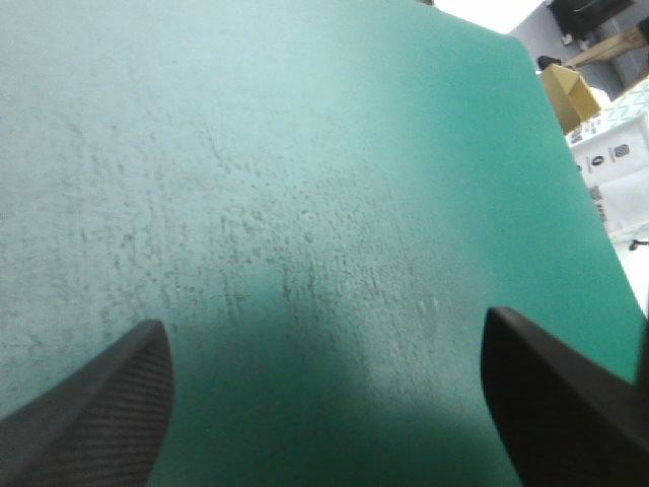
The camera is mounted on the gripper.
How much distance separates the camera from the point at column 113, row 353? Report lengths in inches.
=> 3.9
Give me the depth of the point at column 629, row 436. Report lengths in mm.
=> 67
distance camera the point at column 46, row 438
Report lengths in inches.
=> 2.8
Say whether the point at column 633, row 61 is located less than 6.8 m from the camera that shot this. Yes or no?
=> Yes.
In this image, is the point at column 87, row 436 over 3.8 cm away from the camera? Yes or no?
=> Yes.
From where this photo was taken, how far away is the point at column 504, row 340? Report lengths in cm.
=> 10.6
